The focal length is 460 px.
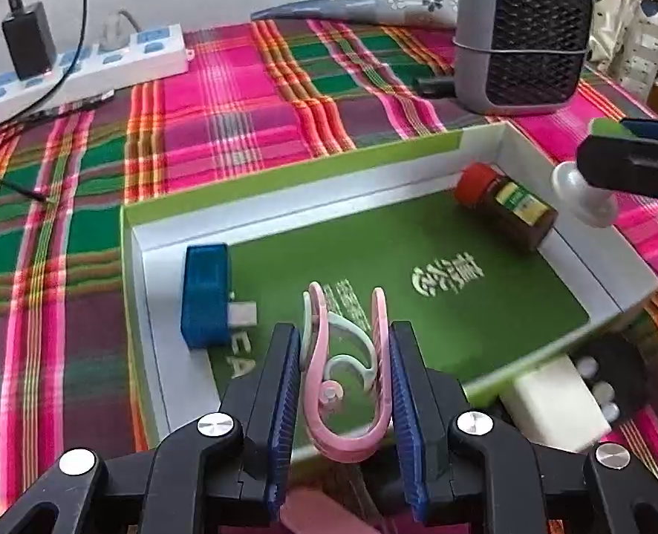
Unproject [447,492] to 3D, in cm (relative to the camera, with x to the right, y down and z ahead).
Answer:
(1.9, 3.8, 6.7)

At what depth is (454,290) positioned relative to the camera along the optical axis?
0.751 feet

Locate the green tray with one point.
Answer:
(161, 307)

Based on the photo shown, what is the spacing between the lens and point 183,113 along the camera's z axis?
335 mm

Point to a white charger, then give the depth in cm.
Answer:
[558, 399], 15.9 cm

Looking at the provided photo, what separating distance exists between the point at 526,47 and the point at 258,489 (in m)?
0.331

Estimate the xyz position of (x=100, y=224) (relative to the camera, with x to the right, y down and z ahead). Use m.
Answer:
(-0.140, -0.023, 0.254)

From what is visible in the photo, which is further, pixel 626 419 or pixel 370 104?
pixel 370 104

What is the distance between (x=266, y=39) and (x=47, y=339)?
1.196 ft

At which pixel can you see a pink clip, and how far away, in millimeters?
[331,391], 109 millimeters

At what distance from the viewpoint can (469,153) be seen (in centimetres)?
27.8

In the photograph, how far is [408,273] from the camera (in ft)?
0.772

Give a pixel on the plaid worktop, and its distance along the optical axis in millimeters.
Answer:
(42,249), 239 millimeters

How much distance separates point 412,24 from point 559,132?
22.1cm

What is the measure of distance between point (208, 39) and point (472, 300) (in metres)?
0.386

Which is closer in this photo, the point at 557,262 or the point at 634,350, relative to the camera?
the point at 634,350

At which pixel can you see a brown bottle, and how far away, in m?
[506,212], 0.231 m

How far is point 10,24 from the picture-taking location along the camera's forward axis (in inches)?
11.58

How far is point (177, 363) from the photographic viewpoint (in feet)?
0.654

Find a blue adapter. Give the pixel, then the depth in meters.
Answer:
(206, 297), 0.205 meters

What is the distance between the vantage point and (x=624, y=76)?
80.7 centimetres

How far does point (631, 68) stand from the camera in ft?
2.569

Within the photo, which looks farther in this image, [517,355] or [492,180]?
[492,180]
